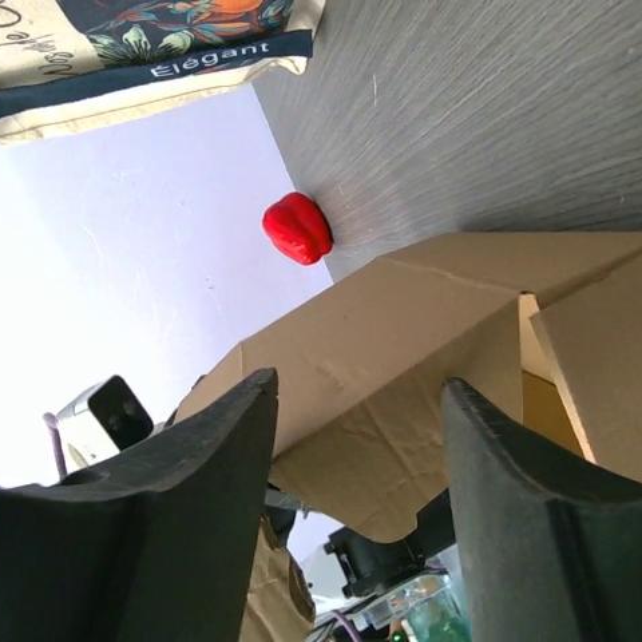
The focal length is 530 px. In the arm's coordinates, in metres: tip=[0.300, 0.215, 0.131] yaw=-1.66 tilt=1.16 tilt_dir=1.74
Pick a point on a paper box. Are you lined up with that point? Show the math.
Paper box: at (574, 328)
Going straight down, the gripper lands at: (425, 355)
Error right in the picture ≈ 0.012 m
Error up in the picture ≈ 0.003 m
Picture right, in the arm's axes = (cos(yaw), sin(yaw)) = (cos(-1.66), sin(-1.66)) = (-0.089, -0.996)
Picture up, in the arm's axes = (-sin(yaw), cos(yaw)) = (0.996, -0.089)
Move = error right × picture right + error up × picture up = 0.012 × (-0.089, -0.996) + 0.003 × (0.996, -0.089) = (0.002, -0.012) m
Goal = tip + move = (0.300, 0.215) + (0.002, -0.012) = (0.302, 0.203) m
Distance to move = √(0.002² + (-0.012)²) = 0.012 m
Lined up (within 0.02 m)? 0.012 < 0.02, so yes
